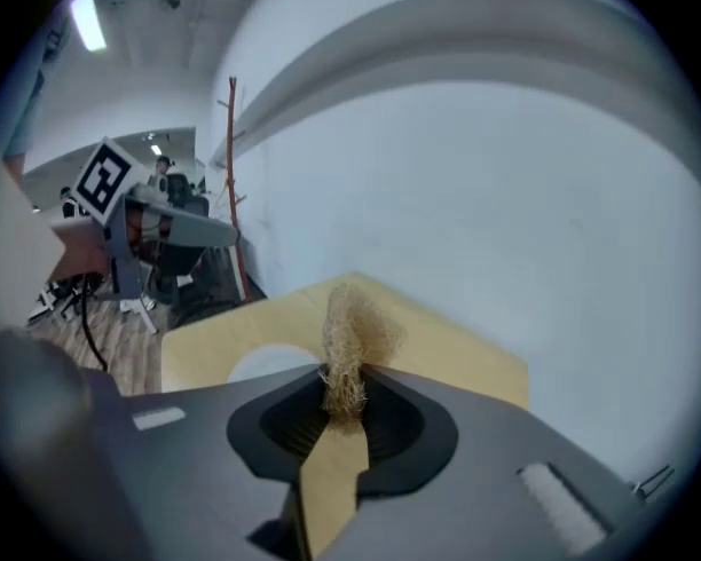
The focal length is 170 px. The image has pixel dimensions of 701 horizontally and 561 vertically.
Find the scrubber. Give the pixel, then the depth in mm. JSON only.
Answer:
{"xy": [352, 328], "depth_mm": 109}

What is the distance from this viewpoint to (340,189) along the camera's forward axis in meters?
0.556

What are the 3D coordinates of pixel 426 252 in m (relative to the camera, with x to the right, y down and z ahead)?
(0.196, -0.072, 0.423)

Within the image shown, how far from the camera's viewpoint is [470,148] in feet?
0.883

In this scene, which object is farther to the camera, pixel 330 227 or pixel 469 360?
pixel 330 227

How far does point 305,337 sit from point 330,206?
19.04 inches

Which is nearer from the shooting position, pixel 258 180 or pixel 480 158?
pixel 480 158

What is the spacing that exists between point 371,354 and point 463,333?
0.368 m

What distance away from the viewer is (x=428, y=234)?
40.5 cm

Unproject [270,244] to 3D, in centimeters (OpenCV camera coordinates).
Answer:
(-54.1, -24.6, 110.0)

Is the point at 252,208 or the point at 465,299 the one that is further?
the point at 252,208

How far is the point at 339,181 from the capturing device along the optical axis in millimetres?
549

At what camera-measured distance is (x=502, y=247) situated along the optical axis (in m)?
0.294

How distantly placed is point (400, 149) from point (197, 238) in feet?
1.549

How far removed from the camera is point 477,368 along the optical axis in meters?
0.283

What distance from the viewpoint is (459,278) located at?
0.378 metres

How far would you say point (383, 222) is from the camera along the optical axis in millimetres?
488

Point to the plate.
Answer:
(265, 362)

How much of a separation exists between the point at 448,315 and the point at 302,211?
2.326 feet
